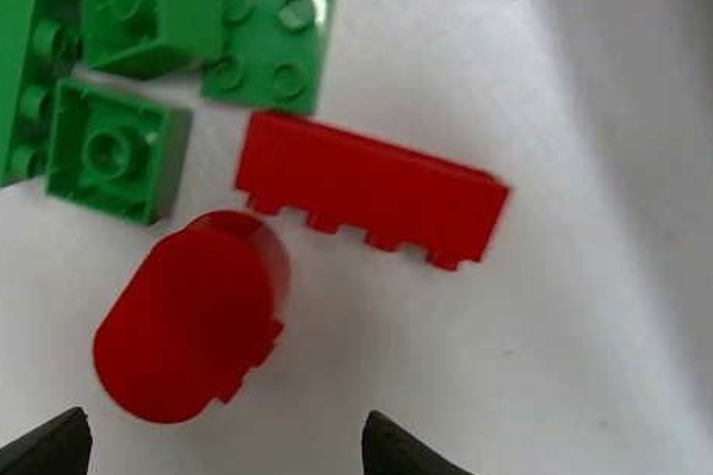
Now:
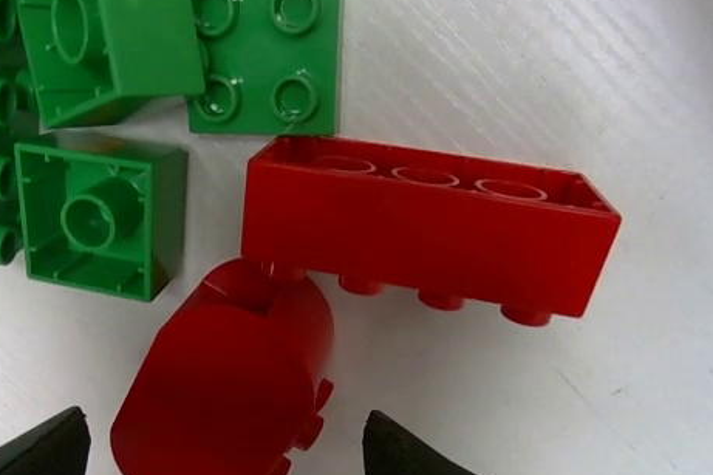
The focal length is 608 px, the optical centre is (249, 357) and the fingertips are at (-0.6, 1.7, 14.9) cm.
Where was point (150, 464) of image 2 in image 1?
[126, 369]
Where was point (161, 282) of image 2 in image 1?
[156, 216]
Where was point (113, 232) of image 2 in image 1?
[126, 166]
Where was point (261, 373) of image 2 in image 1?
[234, 291]
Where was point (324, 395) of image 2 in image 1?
[276, 330]
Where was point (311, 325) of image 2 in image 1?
[276, 262]
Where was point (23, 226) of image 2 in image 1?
[50, 150]
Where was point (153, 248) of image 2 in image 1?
[157, 184]
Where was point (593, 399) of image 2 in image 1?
[484, 352]
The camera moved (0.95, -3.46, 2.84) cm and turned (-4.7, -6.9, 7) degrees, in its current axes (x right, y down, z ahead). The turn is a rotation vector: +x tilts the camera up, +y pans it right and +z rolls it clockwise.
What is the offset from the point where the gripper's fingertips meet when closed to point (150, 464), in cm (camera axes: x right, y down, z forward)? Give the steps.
Match in image 1: (126, 369)
Lens distortion: small
Without the rotation = (126, 369) rotated by (4.7, 6.9, -7) degrees = (200, 330)
Parallax in y = 330 − 464 = -134 px
Pixels from centre = 330 − 357 = -27 px
Depth = (focal length × move down − pixels from centre × move ahead) / parallax = (608 × (-3.46) − (-27) × 2.84) / (-134) = (-2103.68 − (-76.68)) / (-134) = -2027 / (-134) = 15.1 cm
Right of the camera = (x − centre x) × depth / focal length = (150 − 249) × 15.1 / 608 = -2.5 cm
Down from the camera = (y − centre y) × depth / focal length = (464 − 357) × 15.1 / 608 = 2.7 cm
From the fingertips = (right, down, depth) − fingertips = (-2.5, 2.7, 15.1) − (-0.6, 1.7, 14.9) = (-1.9, 1.0, 0.2) cm
Would the fingertips close on that exact spot? yes
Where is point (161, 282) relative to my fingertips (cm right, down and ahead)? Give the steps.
Match in image 1: (156, 216)
Lens distortion: small
Without the rotation = (156, 216) rotated by (4.7, 6.9, -7) degrees = (209, 173)
Parallax in y = 173 − 282 = -109 px
Pixels from centre = 173 − 357 = -184 px
Depth = (focal length × move down − pixels from centre × move ahead) / parallax = (608 × (-3.46) − (-184) × 2.84) / (-109) = (-2103.68 − (-522.56)) / (-109) = -1581.12 / (-109) = 14.5 cm
Right of the camera = (x − centre x) × depth / focal length = (161 − 249) × 14.5 / 608 = -2.1 cm
Down from the camera = (y − centre y) × depth / focal length = (282 − 357) × 14.5 / 608 = -1.8 cm
From the fingertips = (right, down, depth) − fingertips = (-2.1, -1.8, 14.5) − (-0.6, 1.7, 14.9) = (-1.5, -3.5, -0.4) cm
Would the fingertips close on that exact spot? no
